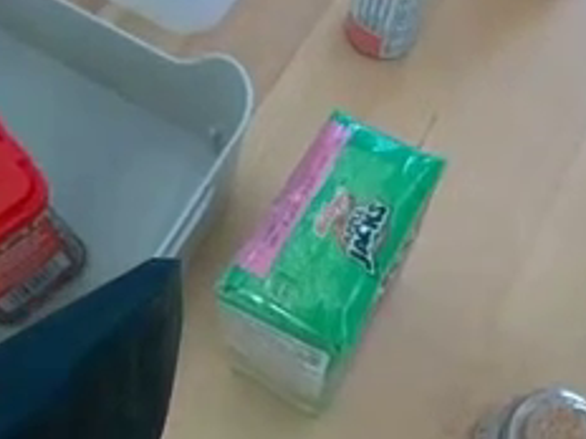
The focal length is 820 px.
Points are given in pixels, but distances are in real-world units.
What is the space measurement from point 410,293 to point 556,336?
2.60 inches

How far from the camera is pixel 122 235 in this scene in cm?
36.0

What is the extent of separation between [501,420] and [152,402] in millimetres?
238

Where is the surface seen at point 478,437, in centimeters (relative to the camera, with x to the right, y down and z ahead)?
(7.5, 8.7, 33.3)

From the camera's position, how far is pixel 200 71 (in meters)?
0.320

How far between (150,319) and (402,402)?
0.267m

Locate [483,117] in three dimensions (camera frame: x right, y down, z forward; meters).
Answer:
(0.092, -0.050, 0.389)

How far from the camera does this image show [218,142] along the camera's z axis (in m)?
0.367

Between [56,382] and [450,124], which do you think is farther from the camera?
[450,124]

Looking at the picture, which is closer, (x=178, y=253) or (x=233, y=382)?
(x=178, y=253)

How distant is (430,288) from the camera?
0.361m

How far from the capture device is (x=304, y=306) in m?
0.229

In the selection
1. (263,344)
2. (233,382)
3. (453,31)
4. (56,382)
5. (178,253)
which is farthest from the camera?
(453,31)

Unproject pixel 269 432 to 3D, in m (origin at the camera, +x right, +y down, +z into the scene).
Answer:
(-0.009, 0.085, 0.338)

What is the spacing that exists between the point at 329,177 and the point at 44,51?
0.201 metres

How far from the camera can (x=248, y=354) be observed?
28.7cm

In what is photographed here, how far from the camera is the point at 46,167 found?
368 millimetres

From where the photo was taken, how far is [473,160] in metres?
0.382

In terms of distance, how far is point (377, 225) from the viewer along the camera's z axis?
23.5 cm

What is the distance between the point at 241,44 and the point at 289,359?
0.194m

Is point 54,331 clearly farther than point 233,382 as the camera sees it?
No

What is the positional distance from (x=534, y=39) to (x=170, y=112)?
186 mm

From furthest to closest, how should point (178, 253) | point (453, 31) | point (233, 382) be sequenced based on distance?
point (453, 31)
point (233, 382)
point (178, 253)
